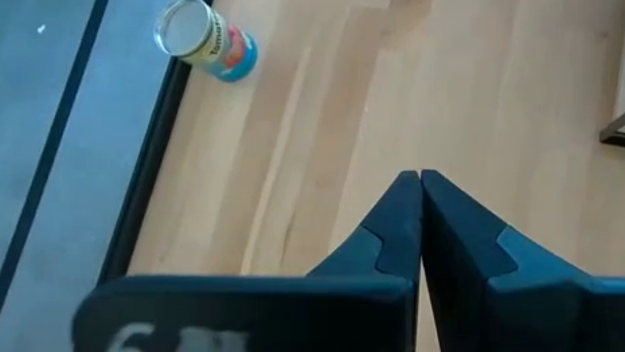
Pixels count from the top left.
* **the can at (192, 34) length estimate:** 11 centimeters
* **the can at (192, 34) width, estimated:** 6 centimeters
